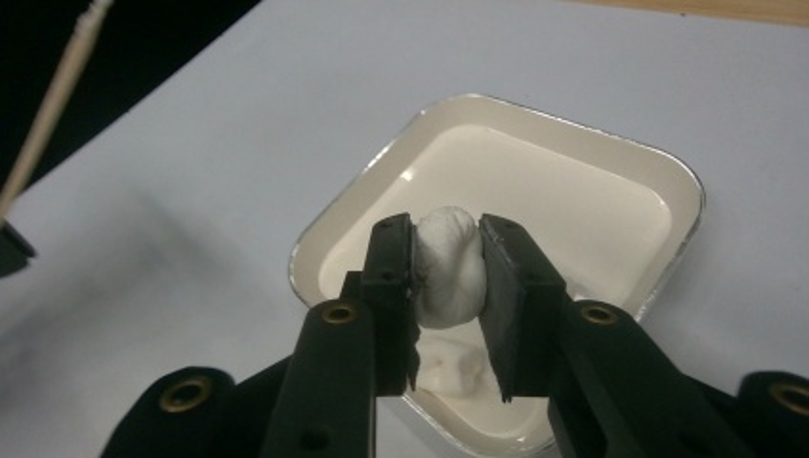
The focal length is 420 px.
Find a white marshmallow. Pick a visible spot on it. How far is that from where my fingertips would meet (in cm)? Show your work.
Where the fingertips would meet: at (436, 252), depth ≈ 11.2 cm
White marshmallow: at (451, 268), depth ≈ 9.8 cm
Forward = object depth − fingertip depth = 9.8 − 11.2 = -1.4 cm
Right of the fingertips ≈ 0.2 cm
Down from the fingertips ≈ 0.3 cm
Straight-line distance = √(forward² + right² + down²) = √((-1.4)² + 0.2² + 0.3²) = 1.4 cm
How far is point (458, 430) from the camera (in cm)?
15.5
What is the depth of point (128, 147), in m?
0.370
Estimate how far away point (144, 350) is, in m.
0.235
